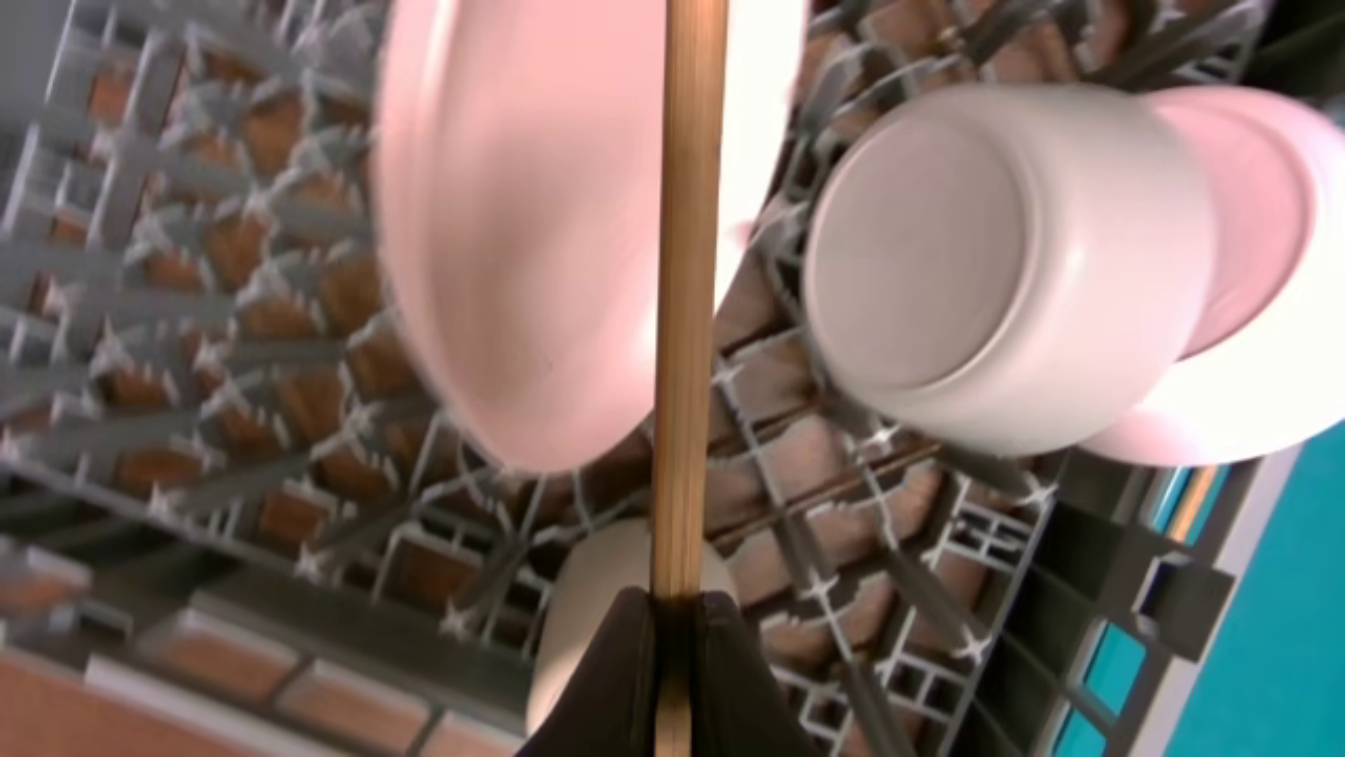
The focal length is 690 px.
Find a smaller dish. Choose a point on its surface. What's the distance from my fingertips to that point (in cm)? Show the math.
Where the fingertips would meet: at (667, 622), depth ≈ 9.5 cm
Smaller dish: at (1249, 396), depth ≈ 18.5 cm
Ahead = object depth - fingertip depth = 18.5 - 9.5 = 9.0 cm
Right of the fingertips ≈ 15.8 cm
Down from the fingertips ≈ -2.9 cm
Total distance = sqrt(ahead^2 + right^2 + down^2) = sqrt(9.0^2 + 15.8^2 + (-2.9)^2) = 18.4 cm
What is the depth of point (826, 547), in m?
0.30
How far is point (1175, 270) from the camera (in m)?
0.17
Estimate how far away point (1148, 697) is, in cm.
20.7
